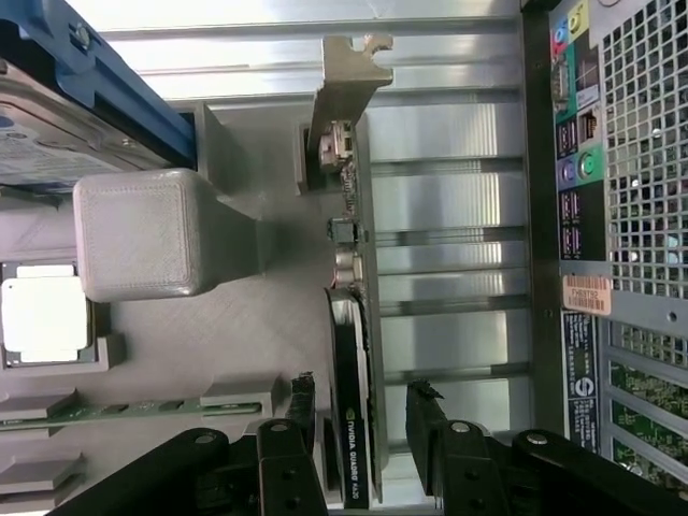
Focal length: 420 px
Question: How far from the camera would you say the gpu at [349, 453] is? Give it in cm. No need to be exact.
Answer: 16

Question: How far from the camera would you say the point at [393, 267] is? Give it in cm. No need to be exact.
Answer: 24

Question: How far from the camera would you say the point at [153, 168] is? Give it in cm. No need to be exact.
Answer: 18

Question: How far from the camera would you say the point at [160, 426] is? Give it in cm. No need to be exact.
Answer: 23

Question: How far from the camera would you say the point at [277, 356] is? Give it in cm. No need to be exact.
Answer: 23

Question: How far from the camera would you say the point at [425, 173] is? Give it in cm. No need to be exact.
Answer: 24

